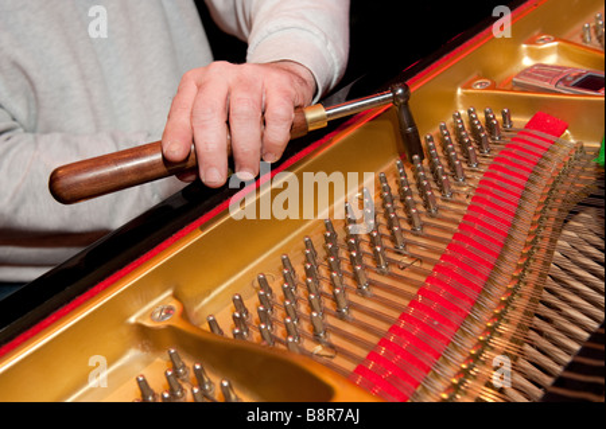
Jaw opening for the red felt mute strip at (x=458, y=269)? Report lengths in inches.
approx. 1.5in
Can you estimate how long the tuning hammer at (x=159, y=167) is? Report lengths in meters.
approx. 0.281m
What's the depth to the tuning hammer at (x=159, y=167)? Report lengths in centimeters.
approx. 79.4cm
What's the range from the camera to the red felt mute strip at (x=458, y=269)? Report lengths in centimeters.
approx. 78.9cm
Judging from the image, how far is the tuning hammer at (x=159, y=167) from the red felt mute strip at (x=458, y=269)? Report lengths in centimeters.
approx. 24.6cm
